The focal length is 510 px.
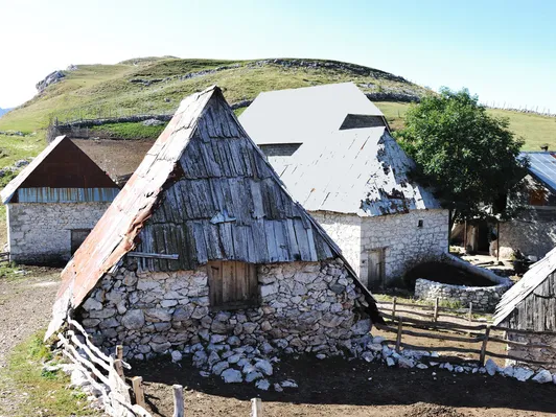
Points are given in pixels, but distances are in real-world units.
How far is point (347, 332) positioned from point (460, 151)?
1379cm

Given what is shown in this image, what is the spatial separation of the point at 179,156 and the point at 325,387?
5317 millimetres

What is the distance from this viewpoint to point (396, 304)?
16328 millimetres

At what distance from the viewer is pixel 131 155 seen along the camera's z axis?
1656 inches

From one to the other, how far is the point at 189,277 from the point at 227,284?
943 mm

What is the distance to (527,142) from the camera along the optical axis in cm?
5184

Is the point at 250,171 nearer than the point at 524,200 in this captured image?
Yes

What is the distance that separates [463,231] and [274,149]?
17099mm

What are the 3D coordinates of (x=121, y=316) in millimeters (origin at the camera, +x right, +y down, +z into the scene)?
(-3012, 2075, 9828)

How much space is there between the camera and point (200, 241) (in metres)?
10.1

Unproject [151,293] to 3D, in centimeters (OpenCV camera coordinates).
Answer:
(-248, 165, 995)

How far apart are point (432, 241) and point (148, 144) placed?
106 ft

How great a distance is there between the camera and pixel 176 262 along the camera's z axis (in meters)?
9.86

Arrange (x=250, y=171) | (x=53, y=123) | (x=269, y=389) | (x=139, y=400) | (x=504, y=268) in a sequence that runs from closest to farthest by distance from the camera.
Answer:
(x=139, y=400) < (x=269, y=389) < (x=250, y=171) < (x=504, y=268) < (x=53, y=123)

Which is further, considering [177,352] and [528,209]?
[528,209]

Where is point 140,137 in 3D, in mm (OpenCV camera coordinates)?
(-13360, -6907, 49562)

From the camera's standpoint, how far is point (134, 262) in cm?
974

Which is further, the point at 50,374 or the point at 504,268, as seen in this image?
the point at 504,268

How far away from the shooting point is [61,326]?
10.6 meters

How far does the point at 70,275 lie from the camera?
1189 cm

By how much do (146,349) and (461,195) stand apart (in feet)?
52.5

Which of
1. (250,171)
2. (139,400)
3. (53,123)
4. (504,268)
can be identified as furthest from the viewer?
(53,123)

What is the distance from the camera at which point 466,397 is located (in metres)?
9.37
